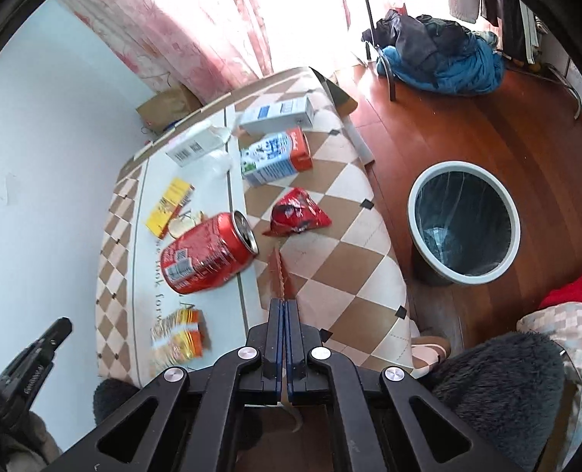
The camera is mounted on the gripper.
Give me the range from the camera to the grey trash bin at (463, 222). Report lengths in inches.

19.8 in.

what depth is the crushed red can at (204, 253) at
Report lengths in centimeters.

23.2 cm.

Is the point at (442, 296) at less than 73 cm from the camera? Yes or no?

Yes.

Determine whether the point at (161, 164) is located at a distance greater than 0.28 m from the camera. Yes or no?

Yes.

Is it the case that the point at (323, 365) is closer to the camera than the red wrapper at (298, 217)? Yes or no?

Yes.

